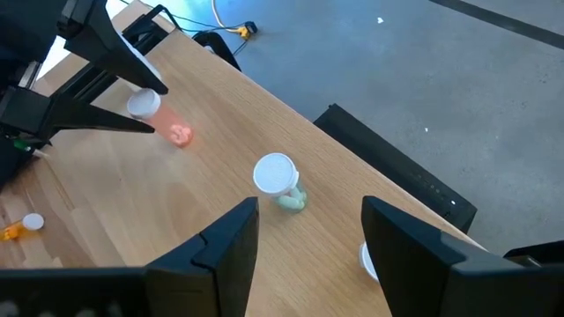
Suppose a robot labels objects in order along a horizontal pass, and the pink bottle at (145, 109) gets an earlier label than the white cap at (275, 173). Did it start at the left or right? Answer: left
Turn the image upside down: which of the pink bottle at (145, 109) or the white cap at (275, 173) would now appear higher? Answer: the white cap
If this photo were rotated 90 degrees counterclockwise, would the white cap at (275, 173) be above or below the pink bottle at (145, 109)? Answer: above
